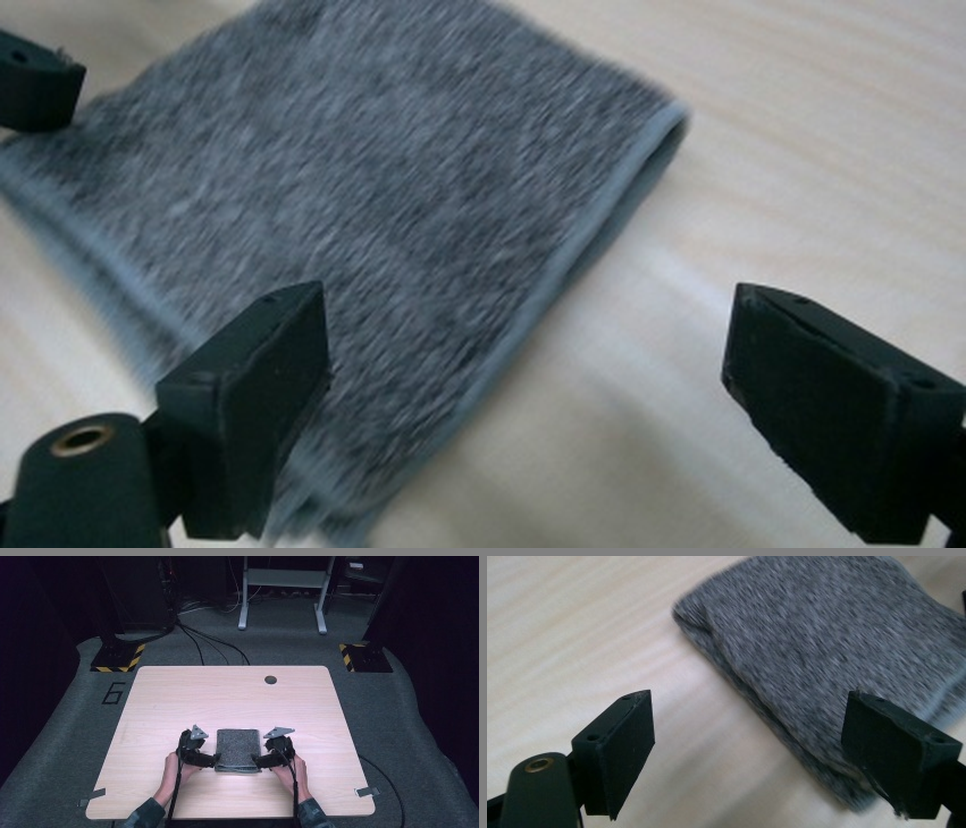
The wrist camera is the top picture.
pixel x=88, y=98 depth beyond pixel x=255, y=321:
10.4cm.
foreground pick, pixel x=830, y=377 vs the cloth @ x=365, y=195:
Pixel x=830, y=377.
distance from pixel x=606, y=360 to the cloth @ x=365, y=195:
7.6cm.
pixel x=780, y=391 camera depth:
7.8cm.
